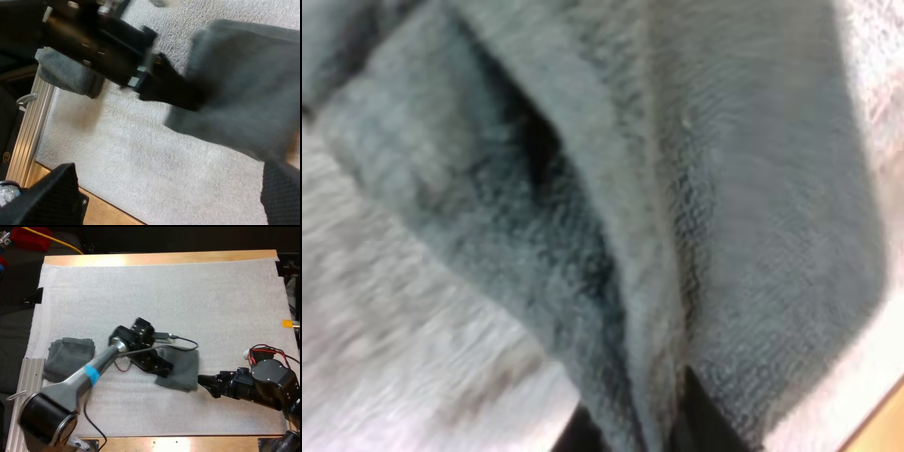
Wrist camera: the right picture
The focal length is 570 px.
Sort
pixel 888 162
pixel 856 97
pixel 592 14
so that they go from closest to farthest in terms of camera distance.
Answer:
1. pixel 592 14
2. pixel 856 97
3. pixel 888 162

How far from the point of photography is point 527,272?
0.353 feet

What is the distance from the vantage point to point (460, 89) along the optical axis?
9.6cm

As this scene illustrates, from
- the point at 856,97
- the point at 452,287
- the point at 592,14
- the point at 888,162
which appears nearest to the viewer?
the point at 592,14

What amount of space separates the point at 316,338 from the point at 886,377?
10.35 inches

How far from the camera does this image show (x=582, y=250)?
0.109m

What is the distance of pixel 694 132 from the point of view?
12.8cm

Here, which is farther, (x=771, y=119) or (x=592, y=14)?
(x=771, y=119)

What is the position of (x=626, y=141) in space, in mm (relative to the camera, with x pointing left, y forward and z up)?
(-2, 112, 19)

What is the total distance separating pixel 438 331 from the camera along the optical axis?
13.8 cm

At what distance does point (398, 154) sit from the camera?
9.2cm

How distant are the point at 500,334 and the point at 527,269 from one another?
4.7 centimetres

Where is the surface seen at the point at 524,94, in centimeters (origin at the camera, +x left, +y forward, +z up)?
(1.6, 10.1, 2.5)

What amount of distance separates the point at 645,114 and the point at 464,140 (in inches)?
1.46

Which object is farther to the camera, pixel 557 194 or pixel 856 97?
pixel 856 97

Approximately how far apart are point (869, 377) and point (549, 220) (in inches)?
8.91

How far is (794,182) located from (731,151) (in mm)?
24

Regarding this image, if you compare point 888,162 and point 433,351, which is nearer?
point 433,351

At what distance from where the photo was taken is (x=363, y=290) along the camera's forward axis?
12.5 centimetres

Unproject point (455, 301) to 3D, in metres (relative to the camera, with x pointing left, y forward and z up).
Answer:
(0.038, 0.139, -0.016)

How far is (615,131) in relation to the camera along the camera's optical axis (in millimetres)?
111

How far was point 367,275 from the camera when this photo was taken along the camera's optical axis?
125 millimetres
